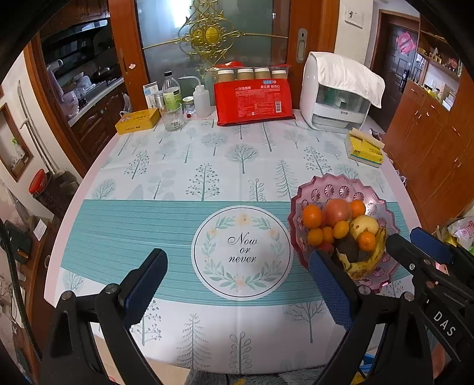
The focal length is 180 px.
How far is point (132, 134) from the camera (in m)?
0.628
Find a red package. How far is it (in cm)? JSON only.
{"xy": [262, 99], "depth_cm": 56.0}
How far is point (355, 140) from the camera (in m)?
0.495
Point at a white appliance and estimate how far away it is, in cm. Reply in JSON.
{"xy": [339, 88], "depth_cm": 42.8}
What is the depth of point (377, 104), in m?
0.446
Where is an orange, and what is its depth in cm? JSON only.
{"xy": [311, 213], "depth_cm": 31.7}
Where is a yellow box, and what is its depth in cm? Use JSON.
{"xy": [145, 119], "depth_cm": 60.3}
